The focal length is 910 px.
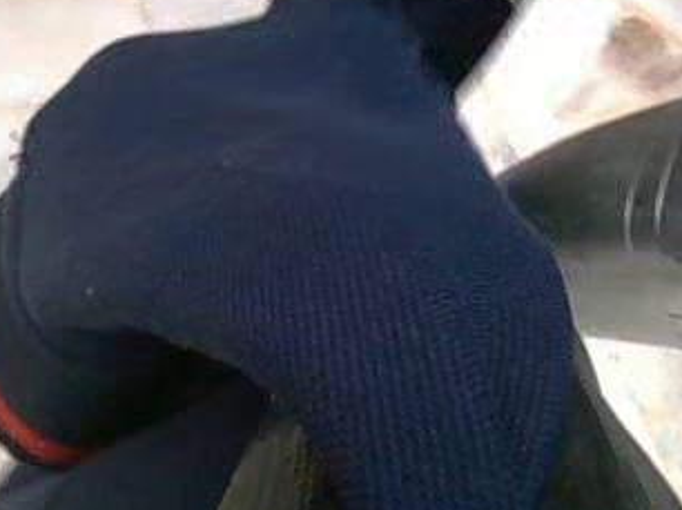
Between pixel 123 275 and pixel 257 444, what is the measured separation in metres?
0.03

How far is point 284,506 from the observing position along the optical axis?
63mm

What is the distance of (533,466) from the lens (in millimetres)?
61

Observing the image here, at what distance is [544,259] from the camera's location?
0.07 meters

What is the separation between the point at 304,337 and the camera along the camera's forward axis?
0.07m

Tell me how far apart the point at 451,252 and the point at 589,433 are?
0.02 metres

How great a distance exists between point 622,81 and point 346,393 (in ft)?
3.65

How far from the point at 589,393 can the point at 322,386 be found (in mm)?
20

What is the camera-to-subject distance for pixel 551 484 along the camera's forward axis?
0.205 feet

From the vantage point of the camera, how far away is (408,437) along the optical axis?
6.2 centimetres

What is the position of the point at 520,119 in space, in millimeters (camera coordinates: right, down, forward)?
(211, -158, 1048)

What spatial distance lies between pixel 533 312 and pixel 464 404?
1.0 cm

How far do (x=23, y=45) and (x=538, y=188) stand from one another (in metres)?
0.65

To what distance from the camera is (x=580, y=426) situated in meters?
0.07

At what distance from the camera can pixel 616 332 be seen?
0.39 meters

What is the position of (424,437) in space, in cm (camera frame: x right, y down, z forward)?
(0.6, 1.2, 6.2)

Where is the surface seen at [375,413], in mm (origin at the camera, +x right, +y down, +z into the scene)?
(2, 11, 63)

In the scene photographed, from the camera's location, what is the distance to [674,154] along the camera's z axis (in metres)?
0.33
